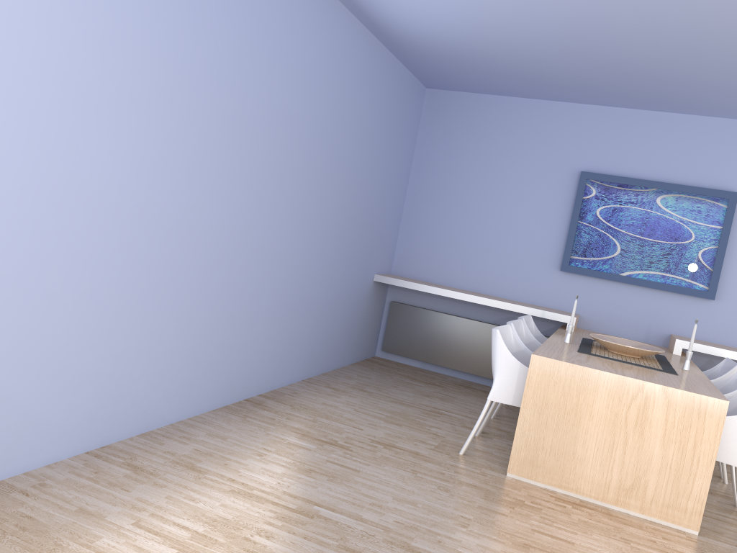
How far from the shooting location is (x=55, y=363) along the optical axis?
2645mm

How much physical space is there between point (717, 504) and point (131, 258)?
363cm

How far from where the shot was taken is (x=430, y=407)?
15.9 feet

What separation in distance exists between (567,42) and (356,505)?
3.23 metres

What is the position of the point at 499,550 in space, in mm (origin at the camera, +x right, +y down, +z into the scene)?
(556, 1165, 2715)

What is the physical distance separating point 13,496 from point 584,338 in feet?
12.8

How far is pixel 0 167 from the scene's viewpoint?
7.35 feet

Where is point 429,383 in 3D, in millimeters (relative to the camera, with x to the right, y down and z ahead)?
(539, 947, 5658)

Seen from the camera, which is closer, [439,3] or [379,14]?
[439,3]

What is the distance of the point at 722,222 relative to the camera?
5.26 metres

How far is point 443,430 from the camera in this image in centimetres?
432

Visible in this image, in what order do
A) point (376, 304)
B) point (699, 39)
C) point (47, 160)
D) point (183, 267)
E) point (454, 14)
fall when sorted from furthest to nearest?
point (376, 304)
point (454, 14)
point (699, 39)
point (183, 267)
point (47, 160)

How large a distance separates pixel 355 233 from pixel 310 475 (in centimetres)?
256

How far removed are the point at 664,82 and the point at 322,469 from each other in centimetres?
370

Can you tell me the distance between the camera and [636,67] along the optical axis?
4468mm

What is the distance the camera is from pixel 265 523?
257 centimetres

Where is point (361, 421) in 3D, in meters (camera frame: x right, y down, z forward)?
(-0.04, 0.95, 4.16)

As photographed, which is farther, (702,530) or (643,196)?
(643,196)

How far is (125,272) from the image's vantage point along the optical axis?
2915mm

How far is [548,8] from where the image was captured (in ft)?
12.2

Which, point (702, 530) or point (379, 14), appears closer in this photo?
point (702, 530)

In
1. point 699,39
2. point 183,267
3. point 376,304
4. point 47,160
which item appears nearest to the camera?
point 47,160

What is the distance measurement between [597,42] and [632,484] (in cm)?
273
